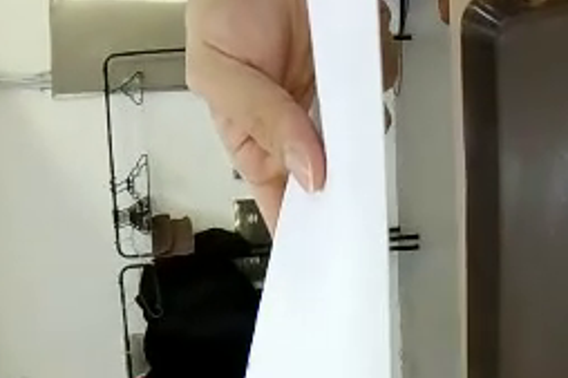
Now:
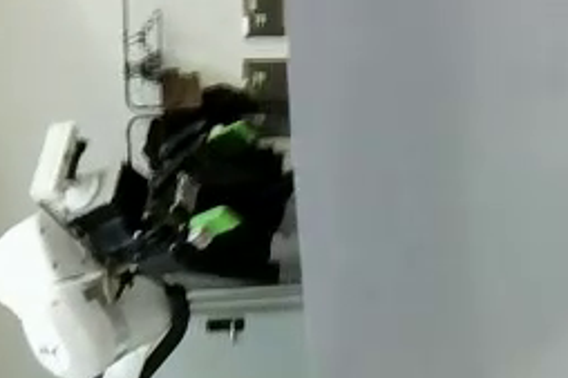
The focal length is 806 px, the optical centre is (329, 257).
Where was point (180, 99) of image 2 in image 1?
[171, 246]
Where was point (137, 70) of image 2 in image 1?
[126, 218]
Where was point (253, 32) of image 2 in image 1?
[244, 173]
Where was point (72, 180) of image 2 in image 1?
out of view
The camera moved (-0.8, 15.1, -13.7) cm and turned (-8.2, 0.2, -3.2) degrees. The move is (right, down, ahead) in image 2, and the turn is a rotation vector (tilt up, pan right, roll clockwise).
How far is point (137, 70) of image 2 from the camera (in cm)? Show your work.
Match in image 1: (126, 218)
Lens distortion: too large to triangulate
Estimated depth: about 398.6 cm
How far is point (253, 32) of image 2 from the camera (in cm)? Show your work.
Match in image 1: (244, 173)
Lens distortion: too large to triangulate
Estimated depth: about 398.1 cm
